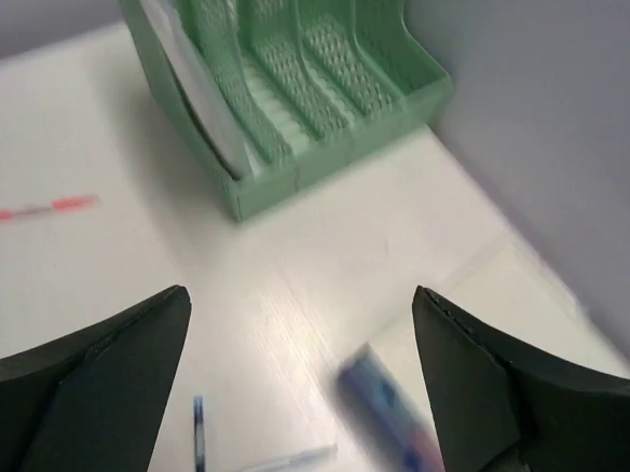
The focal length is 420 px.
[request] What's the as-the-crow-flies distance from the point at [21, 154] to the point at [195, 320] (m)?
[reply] About 0.318 meters.
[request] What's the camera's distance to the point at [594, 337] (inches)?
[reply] Its depth is about 13.7 inches.
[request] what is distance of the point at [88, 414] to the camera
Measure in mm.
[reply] Its depth is about 84 millimeters.
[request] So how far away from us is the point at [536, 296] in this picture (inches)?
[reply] Roughly 14.0 inches from the viewpoint.
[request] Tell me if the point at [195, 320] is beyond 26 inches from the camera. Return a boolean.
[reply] False
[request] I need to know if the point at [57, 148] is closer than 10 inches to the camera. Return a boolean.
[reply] False
